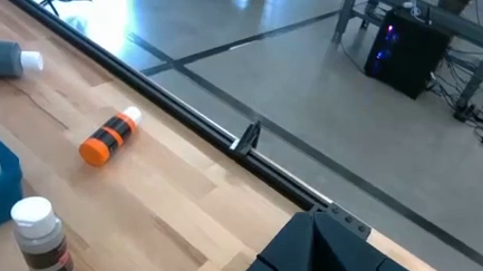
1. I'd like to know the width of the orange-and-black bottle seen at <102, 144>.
approximately 0.034 meters
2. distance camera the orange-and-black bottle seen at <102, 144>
approximately 0.441 meters
